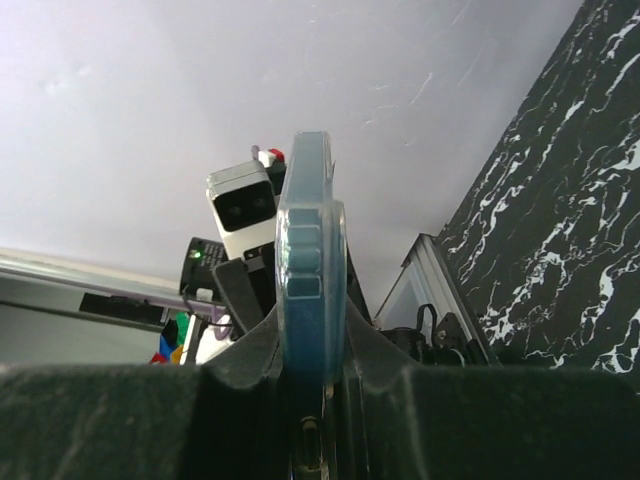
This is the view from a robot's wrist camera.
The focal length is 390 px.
### Distance of the spot at (x=74, y=244) from camera < 59 cm? Yes or no?
no

### Which one is closer to the lens, the spot at (x=83, y=385) or the spot at (x=494, y=326), in this image?
the spot at (x=83, y=385)

### what depth is the spot at (x=320, y=319) at
approximately 7.7 cm

### If you measured from the camera, would the spot at (x=468, y=27) or the spot at (x=9, y=336) be closer?
the spot at (x=468, y=27)

### If you stretched a string from the spot at (x=468, y=27) straight to the spot at (x=320, y=319), how long would it be?
approximately 65.8 cm

### How far does the spot at (x=23, y=134) lie from the point of view of this shot?
approximately 67.0 cm

